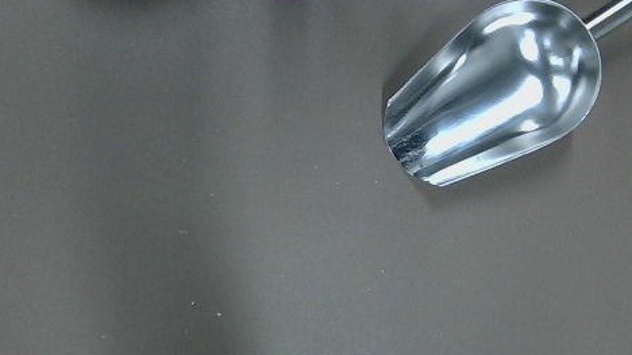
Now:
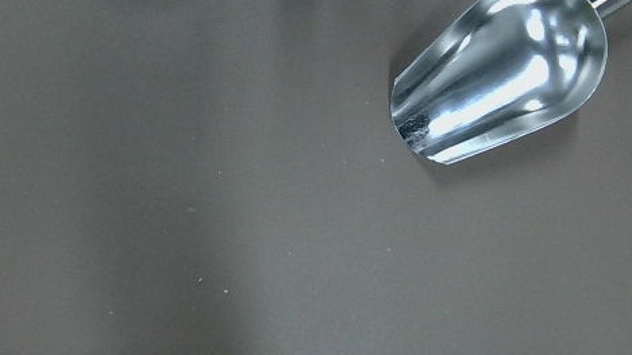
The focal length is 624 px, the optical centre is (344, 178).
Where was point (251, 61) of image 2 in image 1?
[243, 82]
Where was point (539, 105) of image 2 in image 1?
[534, 126]
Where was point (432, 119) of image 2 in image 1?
[427, 139]
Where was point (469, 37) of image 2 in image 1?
[464, 56]
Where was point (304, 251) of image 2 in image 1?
[297, 273]
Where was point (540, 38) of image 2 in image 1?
[534, 58]
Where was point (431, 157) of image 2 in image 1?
[426, 178]
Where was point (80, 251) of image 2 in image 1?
[71, 275]
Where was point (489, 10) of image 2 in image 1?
[484, 30]
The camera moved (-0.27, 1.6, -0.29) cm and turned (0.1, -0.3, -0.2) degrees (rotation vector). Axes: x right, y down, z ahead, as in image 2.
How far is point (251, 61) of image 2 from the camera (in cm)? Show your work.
Match in image 1: (243, 82)
Lens distortion: small
With the camera's turn undone = (243, 82) rotated by (-0.1, 0.3, 0.2) degrees = (247, 83)
Parallax in y = 83 - 61 = 22 px
Pixels from centre = 83 - 178 = -95 px
Depth = (focal length * move down - pixels from centre * move ahead) / parallax = (624 * 1.6 - (-95) * (-0.29)) / 22 = (998.4 - 27.55) / 22 = 970.85 / 22 = 44.1 cm
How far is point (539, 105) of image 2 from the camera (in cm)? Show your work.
Match in image 1: (534, 126)
Lens distortion: small
With the camera's turn undone = (534, 126) rotated by (-0.1, 0.3, 0.2) degrees = (538, 128)
Parallax in y = 128 - 105 = 23 px
Pixels from centre = 128 - 178 = -50 px
Depth = (focal length * move down - pixels from centre * move ahead) / parallax = (624 * 1.6 - (-50) * (-0.29)) / 23 = (998.4 - 14.5) / 23 = 983.9 / 23 = 42.8 cm
